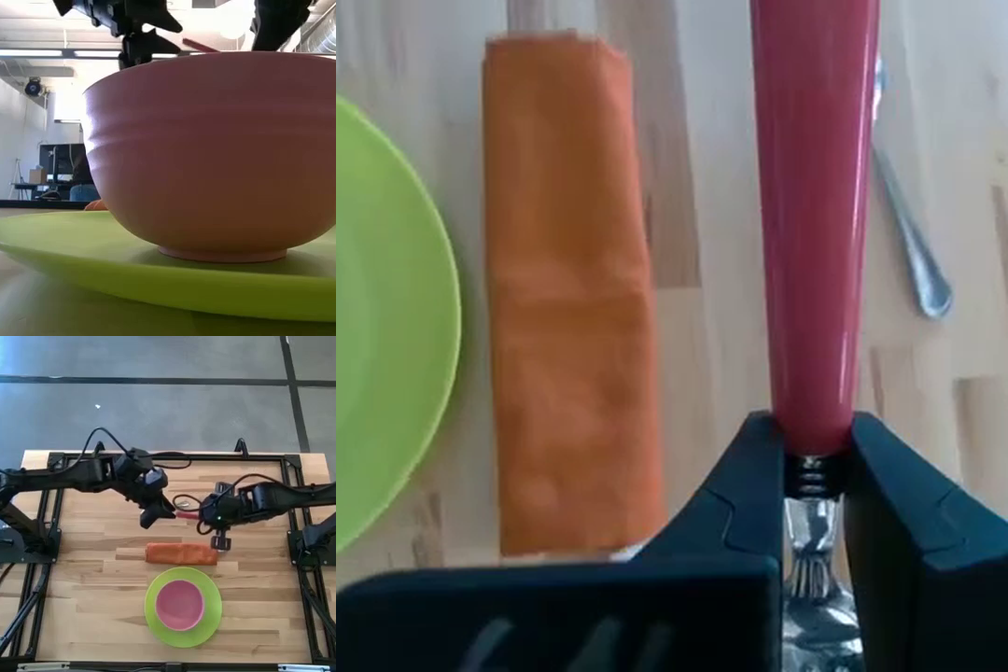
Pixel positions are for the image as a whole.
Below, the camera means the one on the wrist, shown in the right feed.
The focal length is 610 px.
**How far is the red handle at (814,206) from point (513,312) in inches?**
9.1

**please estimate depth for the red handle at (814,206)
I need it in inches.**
3.2

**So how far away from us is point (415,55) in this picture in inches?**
12.8

